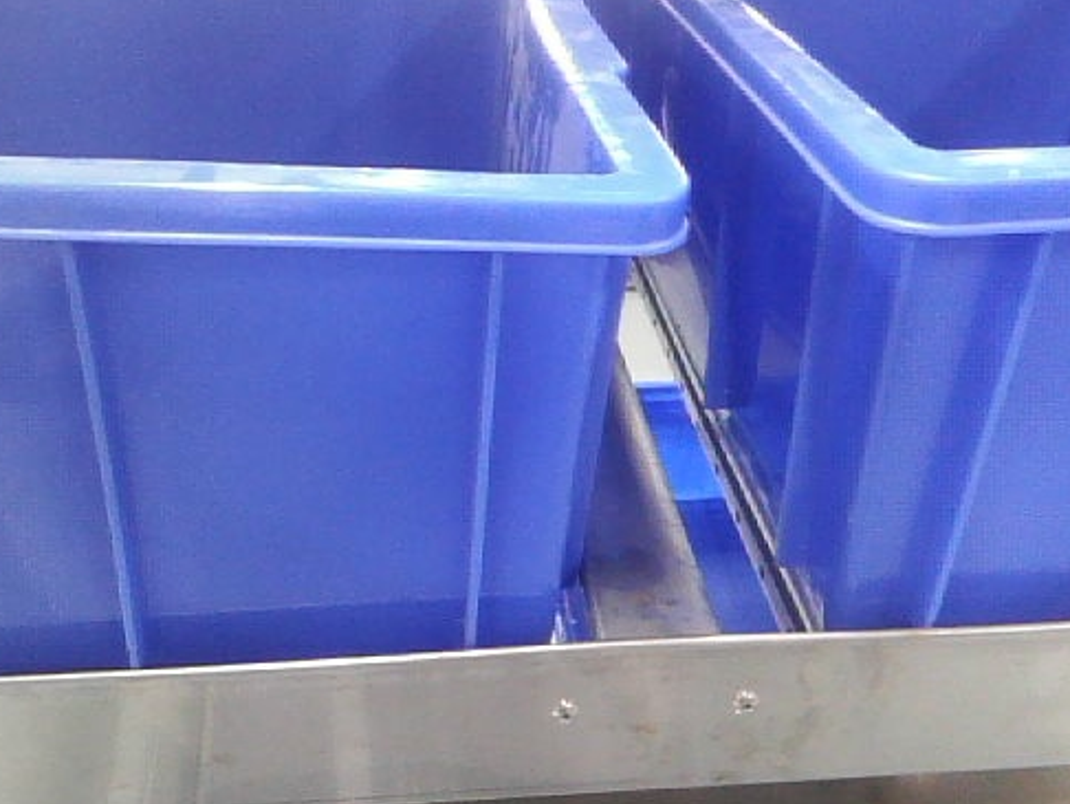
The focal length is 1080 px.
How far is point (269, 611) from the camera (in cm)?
33.0
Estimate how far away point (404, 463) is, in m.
0.306
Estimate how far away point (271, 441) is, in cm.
29.7
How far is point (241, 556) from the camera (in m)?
0.317
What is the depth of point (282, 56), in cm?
55.4
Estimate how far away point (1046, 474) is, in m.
0.322
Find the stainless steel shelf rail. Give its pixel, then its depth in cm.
(106, 776), 34.4 cm
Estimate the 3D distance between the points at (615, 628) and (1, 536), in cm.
18.2
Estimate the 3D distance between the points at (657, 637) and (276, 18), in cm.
37.9
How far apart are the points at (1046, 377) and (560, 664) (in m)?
0.162
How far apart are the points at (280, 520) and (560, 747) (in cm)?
11.9
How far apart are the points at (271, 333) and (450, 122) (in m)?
0.333
